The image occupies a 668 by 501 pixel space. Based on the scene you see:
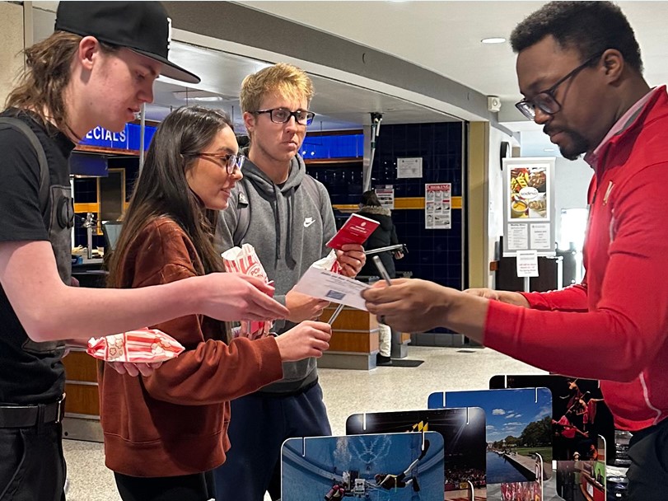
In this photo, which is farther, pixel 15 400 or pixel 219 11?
pixel 219 11

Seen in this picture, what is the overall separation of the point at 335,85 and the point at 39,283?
7.36m

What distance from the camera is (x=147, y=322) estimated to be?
154 cm

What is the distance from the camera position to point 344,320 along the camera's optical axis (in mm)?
8977

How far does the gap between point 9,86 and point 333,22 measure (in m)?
3.07

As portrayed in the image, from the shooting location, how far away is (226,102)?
36.3 ft

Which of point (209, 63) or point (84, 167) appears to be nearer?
point (209, 63)

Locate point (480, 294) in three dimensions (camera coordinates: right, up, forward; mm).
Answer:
(386, -116, 2111)

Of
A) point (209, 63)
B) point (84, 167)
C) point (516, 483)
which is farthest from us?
point (84, 167)

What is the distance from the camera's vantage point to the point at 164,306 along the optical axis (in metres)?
1.53

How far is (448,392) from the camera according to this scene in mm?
2334

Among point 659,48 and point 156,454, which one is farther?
point 659,48

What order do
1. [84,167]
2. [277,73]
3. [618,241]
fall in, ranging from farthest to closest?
1. [84,167]
2. [277,73]
3. [618,241]

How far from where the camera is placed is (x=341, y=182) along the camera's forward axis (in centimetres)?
1351

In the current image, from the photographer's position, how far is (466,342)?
11273 mm

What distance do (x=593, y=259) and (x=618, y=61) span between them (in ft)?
1.35

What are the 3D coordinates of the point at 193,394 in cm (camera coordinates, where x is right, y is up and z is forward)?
(-34, -34, 192)

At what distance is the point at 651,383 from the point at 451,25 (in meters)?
5.73

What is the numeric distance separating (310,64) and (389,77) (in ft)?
5.17

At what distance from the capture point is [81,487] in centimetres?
490

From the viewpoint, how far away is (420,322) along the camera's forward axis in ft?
5.16

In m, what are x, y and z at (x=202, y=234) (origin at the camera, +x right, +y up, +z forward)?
(-0.35, 0.04, 2.13)

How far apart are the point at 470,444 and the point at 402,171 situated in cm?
972
